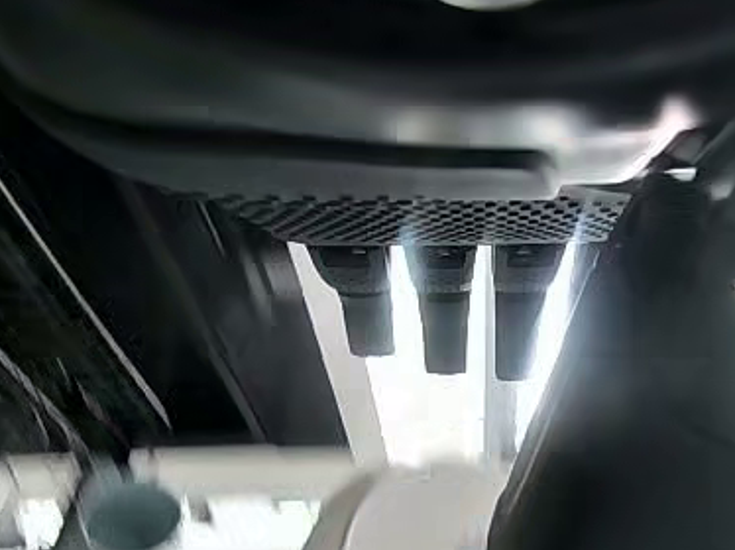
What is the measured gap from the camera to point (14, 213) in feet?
1.869

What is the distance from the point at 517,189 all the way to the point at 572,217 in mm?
34

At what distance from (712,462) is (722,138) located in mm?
33

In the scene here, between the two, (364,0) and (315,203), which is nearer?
(364,0)

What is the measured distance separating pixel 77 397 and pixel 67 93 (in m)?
0.760

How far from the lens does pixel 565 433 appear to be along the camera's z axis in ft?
0.212

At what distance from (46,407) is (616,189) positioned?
2.635 ft

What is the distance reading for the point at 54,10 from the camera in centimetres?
5.8

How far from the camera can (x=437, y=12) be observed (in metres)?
0.053

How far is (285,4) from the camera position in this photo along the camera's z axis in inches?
2.20

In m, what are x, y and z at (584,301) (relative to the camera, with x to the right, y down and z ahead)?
(0.024, 0.003, 0.064)

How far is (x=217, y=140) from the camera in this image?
0.067 metres

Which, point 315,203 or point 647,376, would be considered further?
point 315,203

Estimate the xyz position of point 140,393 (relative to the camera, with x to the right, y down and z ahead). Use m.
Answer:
(-0.253, 0.139, 0.734)

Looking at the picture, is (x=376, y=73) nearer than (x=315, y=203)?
Yes

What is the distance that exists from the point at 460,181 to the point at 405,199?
1.1 centimetres

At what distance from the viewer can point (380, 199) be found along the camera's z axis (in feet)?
0.250

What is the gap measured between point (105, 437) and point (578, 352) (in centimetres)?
82.5

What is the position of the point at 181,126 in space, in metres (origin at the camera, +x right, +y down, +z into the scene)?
(-0.017, -0.014, 0.065)

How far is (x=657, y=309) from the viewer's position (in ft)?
0.184

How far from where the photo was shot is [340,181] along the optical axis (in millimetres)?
70
